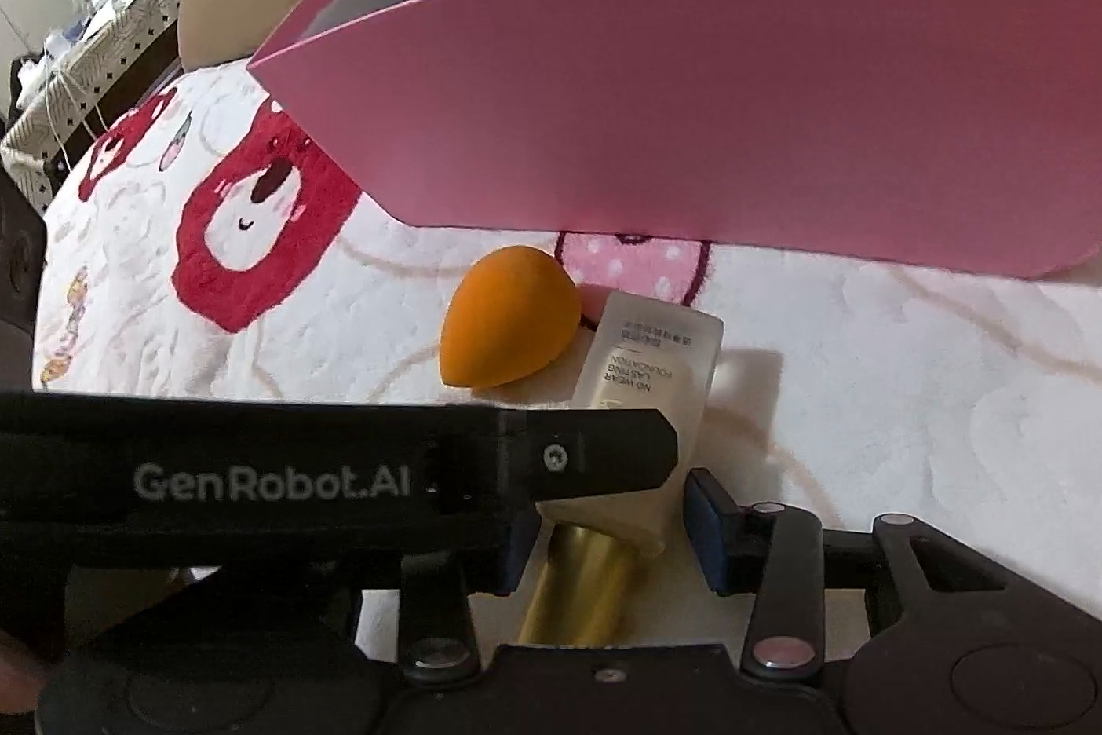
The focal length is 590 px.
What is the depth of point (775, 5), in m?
0.10
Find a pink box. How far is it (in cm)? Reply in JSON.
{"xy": [945, 74], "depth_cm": 10.0}
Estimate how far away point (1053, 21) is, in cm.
7.5
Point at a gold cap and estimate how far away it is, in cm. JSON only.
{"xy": [587, 578], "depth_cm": 11.9}
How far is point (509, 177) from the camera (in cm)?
19.5
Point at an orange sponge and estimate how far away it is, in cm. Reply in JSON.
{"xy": [513, 316], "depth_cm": 17.2}
